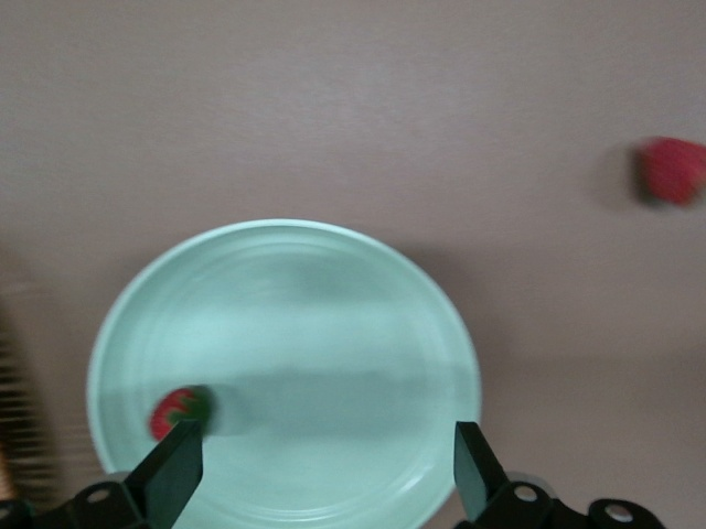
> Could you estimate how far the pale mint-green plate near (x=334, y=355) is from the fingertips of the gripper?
7.2 centimeters
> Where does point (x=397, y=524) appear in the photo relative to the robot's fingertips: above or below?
below
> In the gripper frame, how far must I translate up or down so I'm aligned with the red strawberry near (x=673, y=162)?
up by 11.2 centimeters
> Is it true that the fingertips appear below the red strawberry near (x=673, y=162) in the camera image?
yes
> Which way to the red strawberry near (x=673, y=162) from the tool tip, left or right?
right
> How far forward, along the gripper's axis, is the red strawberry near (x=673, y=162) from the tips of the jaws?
6.3 centimeters
